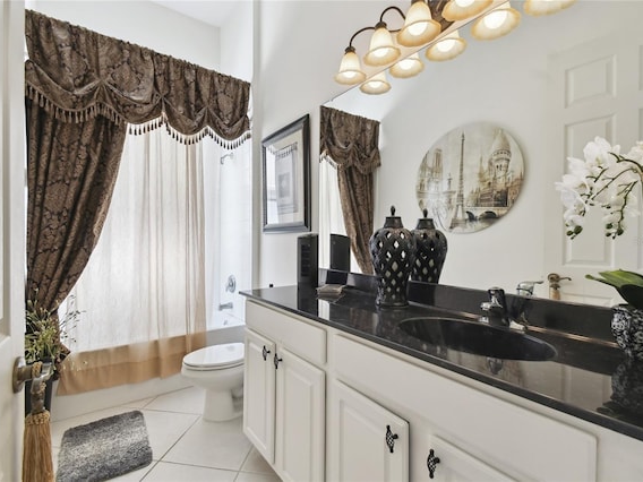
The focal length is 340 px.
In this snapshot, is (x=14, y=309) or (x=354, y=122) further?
(x=354, y=122)

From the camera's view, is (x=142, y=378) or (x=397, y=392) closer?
(x=397, y=392)

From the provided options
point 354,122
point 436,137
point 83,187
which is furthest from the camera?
point 83,187

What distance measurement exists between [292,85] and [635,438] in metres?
2.36

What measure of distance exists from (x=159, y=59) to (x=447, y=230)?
2.35 m

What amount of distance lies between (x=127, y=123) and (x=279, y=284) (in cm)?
156

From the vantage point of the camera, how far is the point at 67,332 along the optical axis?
2205 mm

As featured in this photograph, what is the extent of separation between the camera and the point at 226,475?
5.53 feet

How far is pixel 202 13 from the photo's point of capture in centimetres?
289

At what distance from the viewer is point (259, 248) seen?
2.74 metres

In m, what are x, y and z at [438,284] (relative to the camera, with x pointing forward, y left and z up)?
(1.44, -0.49, -0.18)

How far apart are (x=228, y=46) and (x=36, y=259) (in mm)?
2288

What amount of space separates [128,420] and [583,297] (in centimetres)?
253

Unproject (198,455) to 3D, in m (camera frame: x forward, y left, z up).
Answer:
(1.83, 0.67, -1.17)

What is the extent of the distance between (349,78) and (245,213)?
1.48 m

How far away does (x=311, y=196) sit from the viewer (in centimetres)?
217

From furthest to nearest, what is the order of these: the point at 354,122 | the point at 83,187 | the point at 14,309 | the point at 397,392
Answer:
the point at 83,187
the point at 354,122
the point at 397,392
the point at 14,309

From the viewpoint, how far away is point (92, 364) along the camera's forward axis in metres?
2.29

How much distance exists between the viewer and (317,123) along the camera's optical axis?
211 cm

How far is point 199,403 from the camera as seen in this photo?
7.96 feet

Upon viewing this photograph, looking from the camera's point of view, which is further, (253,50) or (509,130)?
(253,50)

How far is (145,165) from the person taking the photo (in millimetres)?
2459

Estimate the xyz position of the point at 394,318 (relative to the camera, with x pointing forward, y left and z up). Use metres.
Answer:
(1.26, -0.27, -0.29)
